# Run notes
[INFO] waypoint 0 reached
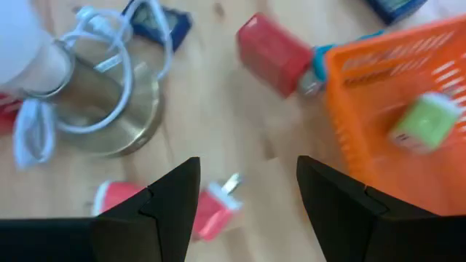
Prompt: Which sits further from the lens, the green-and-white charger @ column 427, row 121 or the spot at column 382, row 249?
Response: green-and-white charger @ column 427, row 121

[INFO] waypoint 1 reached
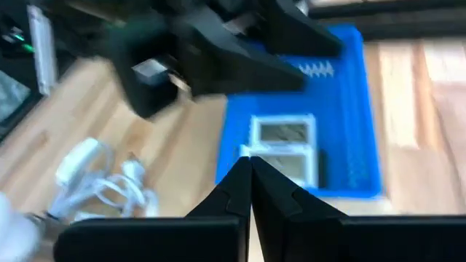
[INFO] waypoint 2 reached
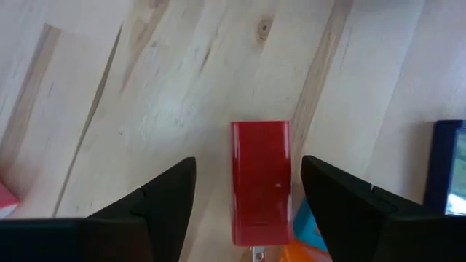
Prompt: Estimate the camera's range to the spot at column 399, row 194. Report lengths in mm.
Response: 159

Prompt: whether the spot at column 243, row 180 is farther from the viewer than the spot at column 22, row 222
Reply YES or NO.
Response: YES.

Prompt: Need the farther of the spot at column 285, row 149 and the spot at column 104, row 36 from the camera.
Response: spot at column 104, row 36

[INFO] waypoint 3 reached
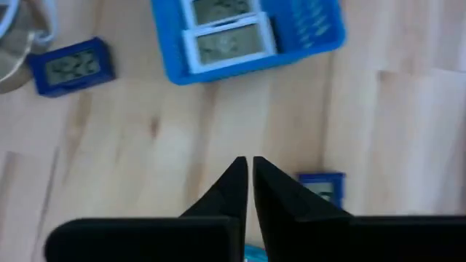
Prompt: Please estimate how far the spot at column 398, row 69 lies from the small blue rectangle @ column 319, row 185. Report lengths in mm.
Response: 121

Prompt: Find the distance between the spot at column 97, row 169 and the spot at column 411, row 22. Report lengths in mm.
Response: 303

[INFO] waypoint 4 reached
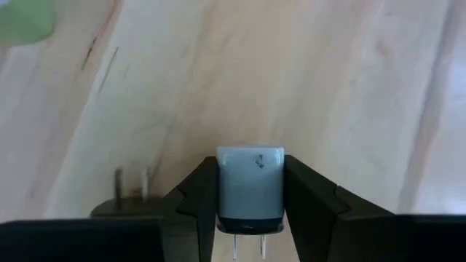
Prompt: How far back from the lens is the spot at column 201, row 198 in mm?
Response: 68

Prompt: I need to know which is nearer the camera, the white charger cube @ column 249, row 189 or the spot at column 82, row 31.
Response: white charger cube @ column 249, row 189

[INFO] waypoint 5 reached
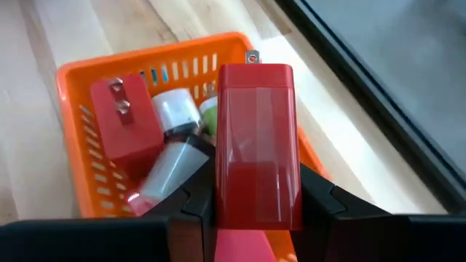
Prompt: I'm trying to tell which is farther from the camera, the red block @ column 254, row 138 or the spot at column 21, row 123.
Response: spot at column 21, row 123

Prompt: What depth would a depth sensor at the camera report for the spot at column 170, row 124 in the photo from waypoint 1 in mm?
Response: 314

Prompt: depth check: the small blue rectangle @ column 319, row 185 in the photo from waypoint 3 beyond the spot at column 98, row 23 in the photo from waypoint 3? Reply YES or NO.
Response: NO.

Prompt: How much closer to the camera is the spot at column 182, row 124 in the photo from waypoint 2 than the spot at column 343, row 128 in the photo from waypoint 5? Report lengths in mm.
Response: 60

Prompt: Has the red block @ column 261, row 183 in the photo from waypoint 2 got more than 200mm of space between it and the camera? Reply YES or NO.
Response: NO.

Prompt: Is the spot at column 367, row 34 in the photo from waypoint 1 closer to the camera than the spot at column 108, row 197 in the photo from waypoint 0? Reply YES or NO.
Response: NO.

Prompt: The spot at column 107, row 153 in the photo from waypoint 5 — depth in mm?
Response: 113

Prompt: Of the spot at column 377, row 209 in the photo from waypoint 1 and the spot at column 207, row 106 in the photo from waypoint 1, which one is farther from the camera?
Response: spot at column 207, row 106 in the photo from waypoint 1

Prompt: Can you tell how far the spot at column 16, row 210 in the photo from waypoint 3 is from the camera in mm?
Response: 214

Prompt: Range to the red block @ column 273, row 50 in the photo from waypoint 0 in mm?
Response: 176

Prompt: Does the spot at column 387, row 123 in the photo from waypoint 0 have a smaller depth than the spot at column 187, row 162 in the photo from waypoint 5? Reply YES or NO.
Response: NO.

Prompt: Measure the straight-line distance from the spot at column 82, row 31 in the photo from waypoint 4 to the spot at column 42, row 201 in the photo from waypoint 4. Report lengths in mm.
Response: 91

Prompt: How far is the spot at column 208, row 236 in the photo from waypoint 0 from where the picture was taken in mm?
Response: 170

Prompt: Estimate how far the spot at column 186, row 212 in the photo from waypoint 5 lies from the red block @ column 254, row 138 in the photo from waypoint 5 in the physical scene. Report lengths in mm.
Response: 32

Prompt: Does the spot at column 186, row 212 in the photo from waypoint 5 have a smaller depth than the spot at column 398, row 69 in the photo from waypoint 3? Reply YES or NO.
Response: YES.

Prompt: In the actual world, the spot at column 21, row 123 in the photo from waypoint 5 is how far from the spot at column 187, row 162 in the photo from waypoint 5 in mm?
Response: 143

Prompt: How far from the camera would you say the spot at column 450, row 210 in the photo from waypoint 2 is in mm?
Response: 142

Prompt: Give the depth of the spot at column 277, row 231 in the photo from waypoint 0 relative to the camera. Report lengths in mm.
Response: 197

